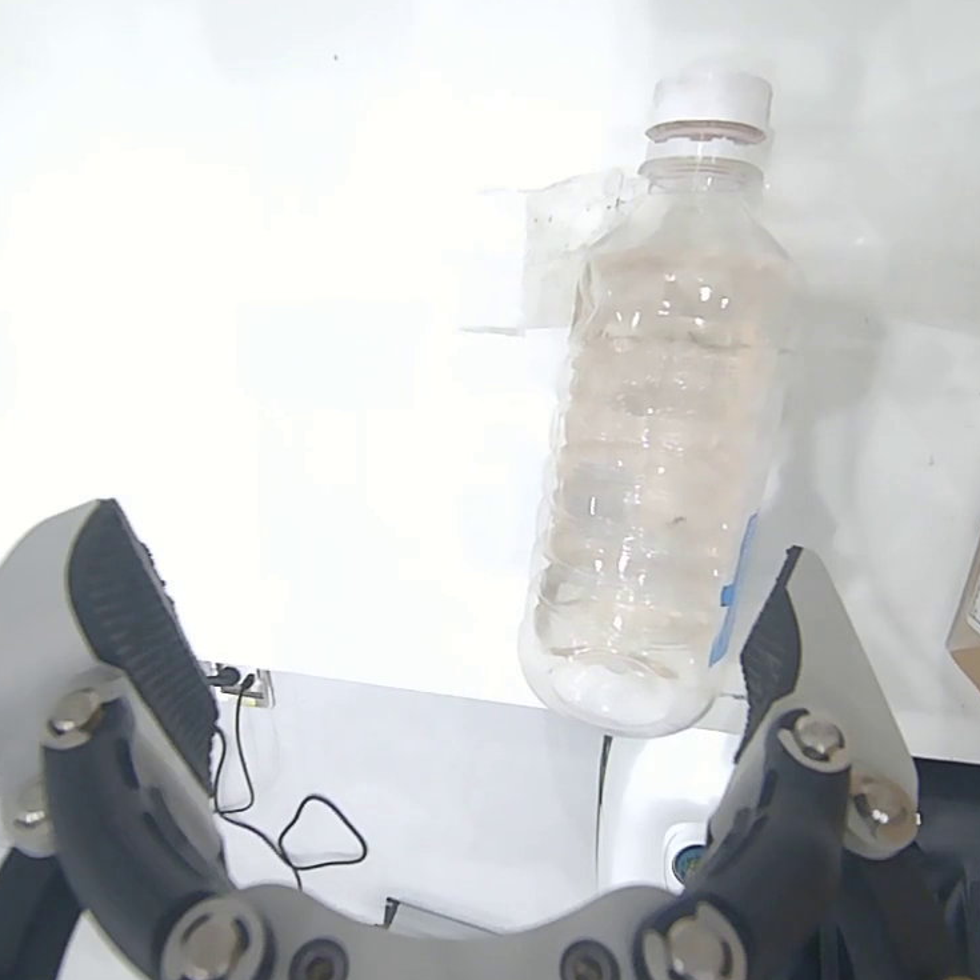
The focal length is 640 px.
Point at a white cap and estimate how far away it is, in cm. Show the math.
Pixel: (712, 100)
Endpoints: (652, 112), (770, 117)
Apparent size = sqrt((770 - 652)^2 + (117 - 112)^2) = 118 px
Real size ≈ 2.8 cm
Distance = focal length * real size / apparent size = 640 * 2.8 / 118 = 15.2 cm
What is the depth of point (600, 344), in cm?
16.6
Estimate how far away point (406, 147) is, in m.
0.21
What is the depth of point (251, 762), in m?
1.17
